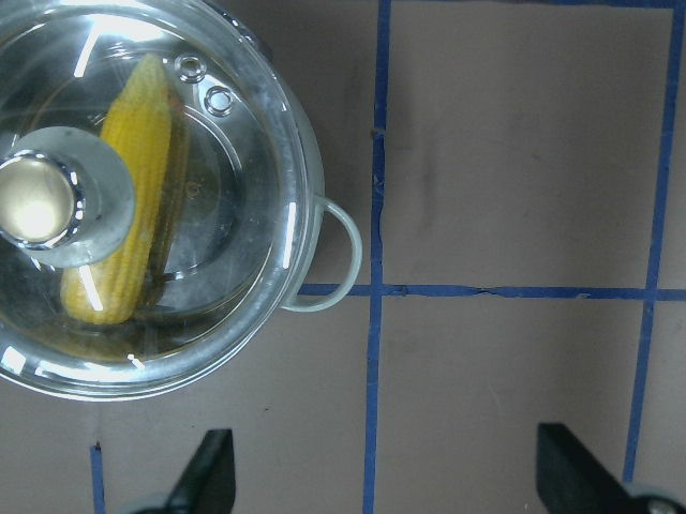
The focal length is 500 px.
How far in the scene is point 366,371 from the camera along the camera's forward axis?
433 millimetres

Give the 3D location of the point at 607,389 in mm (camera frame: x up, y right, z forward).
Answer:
(-116, 230, 437)

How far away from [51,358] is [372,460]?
27.6 centimetres

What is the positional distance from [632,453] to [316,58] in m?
0.440

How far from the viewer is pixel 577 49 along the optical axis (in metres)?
0.395

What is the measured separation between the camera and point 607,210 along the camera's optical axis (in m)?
0.414

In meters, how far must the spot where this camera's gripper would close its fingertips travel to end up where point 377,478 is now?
0.321

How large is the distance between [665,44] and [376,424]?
1.291ft

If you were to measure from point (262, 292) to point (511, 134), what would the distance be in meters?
0.246

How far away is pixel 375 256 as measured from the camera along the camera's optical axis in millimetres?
419

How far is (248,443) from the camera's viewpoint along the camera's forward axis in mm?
443

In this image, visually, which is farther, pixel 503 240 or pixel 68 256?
pixel 503 240

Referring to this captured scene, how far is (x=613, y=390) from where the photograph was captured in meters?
0.437

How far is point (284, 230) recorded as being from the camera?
0.290 m

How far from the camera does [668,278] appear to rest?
423 millimetres

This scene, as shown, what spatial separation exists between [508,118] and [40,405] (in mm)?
468

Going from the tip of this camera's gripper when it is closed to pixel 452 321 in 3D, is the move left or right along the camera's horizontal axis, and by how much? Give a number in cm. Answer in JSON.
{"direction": "right", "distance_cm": 8.0}

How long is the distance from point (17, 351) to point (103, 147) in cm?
14.6

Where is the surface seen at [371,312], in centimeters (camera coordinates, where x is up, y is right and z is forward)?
(-4.7, 2.2, 42.6)

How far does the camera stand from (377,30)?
0.391 m

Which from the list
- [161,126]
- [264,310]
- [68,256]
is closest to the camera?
[68,256]

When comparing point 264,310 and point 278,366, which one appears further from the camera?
point 278,366

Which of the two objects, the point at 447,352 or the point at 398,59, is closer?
the point at 398,59

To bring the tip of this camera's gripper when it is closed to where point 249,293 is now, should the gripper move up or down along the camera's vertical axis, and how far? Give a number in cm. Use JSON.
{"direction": "up", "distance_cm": 3.6}

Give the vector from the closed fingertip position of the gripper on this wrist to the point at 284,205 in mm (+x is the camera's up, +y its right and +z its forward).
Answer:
(88, -47, 127)

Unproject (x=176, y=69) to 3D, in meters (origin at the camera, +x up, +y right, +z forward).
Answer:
(0.126, -0.113, 0.334)

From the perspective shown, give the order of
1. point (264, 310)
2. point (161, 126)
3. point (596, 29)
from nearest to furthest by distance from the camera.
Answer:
point (264, 310) < point (161, 126) < point (596, 29)
